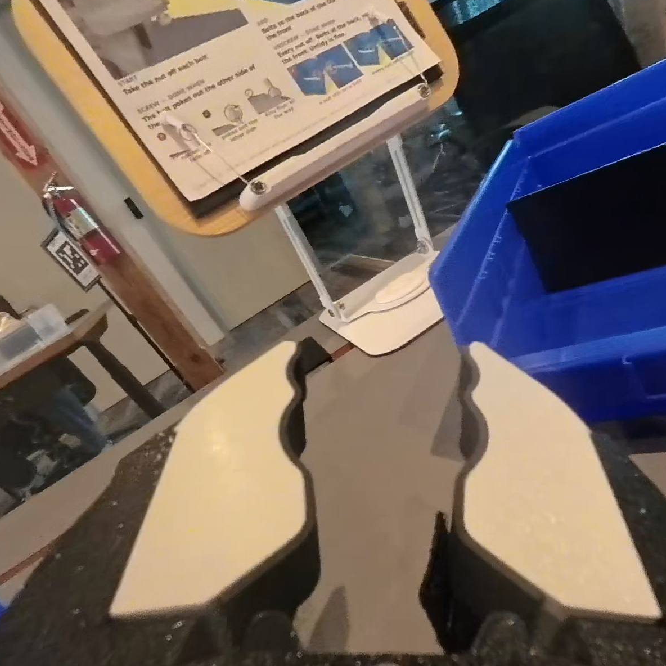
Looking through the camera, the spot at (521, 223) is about 309 mm away.
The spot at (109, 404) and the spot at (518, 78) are 3705 mm apart.
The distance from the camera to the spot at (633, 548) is 62 mm.
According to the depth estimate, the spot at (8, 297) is 3515 mm from the camera.
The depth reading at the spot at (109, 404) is 3844 mm.
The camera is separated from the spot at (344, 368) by 425 mm.
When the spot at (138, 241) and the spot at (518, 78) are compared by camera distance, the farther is the spot at (138, 241).
